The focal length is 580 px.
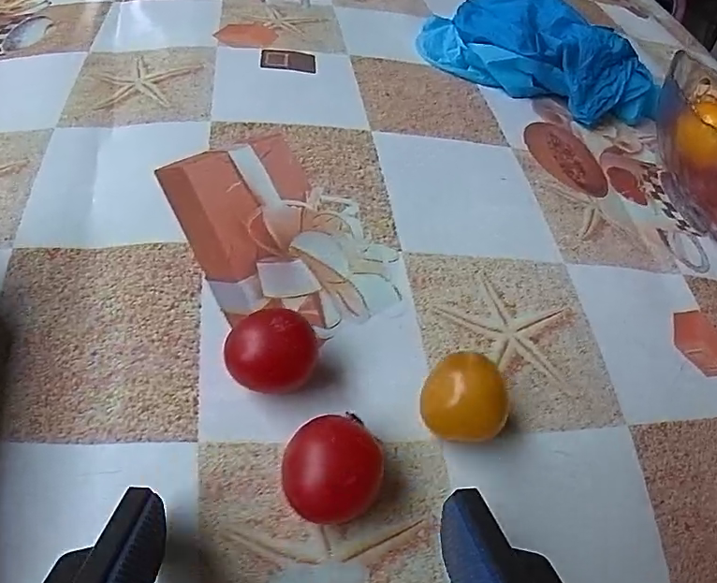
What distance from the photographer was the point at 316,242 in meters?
0.185

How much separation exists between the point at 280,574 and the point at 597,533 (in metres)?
0.087

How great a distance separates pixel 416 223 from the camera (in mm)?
201

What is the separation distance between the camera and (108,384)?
0.139m

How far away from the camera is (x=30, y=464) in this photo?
0.396 ft

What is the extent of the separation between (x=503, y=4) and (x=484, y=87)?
0.063m

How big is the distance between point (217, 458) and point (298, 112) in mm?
150

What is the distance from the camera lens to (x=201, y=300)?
161 millimetres

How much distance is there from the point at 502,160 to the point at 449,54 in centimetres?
7.8

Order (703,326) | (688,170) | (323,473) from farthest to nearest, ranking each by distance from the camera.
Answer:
(688,170)
(703,326)
(323,473)

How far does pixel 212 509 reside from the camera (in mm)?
125

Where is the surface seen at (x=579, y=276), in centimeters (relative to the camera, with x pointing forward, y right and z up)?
(20.3, 8.2, 0.7)

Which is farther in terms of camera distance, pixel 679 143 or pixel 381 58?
pixel 381 58

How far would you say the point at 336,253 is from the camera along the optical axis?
184 mm

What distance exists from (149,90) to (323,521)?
190 millimetres

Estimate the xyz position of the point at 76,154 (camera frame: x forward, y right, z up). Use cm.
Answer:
(19.2, -10.3, 5.3)

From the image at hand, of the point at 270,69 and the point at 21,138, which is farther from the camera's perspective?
the point at 270,69

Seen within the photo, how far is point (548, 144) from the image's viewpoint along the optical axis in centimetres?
25.6

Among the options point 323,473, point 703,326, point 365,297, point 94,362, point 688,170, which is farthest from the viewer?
point 688,170

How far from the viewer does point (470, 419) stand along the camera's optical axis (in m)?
0.140

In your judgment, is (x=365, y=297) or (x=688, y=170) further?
(x=688, y=170)

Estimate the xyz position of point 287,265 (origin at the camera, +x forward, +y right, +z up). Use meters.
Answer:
(0.176, -0.022, 0.008)

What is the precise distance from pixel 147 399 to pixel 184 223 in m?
0.064
